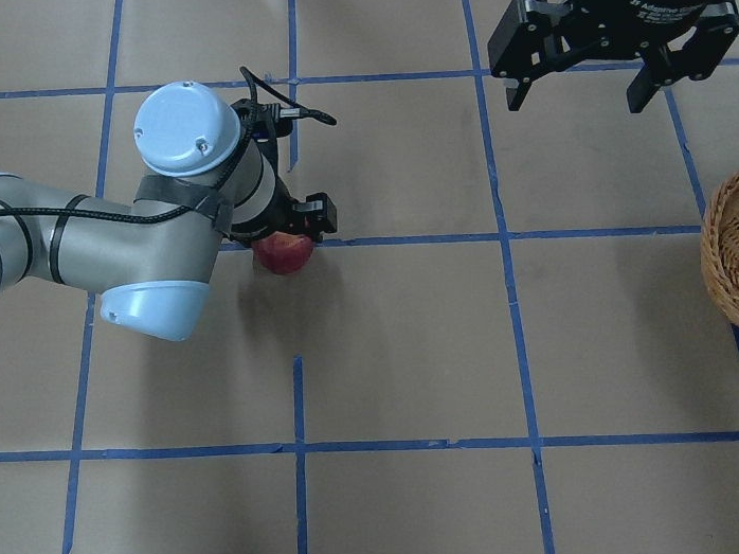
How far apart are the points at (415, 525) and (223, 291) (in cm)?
32.8
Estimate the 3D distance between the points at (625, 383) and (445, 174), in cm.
31.3
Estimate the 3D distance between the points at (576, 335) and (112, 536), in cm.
54.3
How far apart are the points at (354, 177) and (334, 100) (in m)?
0.117
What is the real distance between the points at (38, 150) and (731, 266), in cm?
83.8
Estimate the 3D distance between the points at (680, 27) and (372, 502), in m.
0.523
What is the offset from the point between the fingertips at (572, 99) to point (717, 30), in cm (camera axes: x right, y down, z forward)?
5.5, -2.4, -9.3
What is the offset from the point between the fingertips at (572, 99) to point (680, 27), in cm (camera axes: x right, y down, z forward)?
1.3, -1.5, -12.8
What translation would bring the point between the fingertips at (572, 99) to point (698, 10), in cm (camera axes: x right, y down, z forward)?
1.8, -2.2, -13.7
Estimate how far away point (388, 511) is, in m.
0.753
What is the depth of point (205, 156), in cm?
55.3
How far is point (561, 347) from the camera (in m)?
0.816
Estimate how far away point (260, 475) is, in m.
0.774
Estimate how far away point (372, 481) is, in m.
0.766
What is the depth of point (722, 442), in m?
0.768
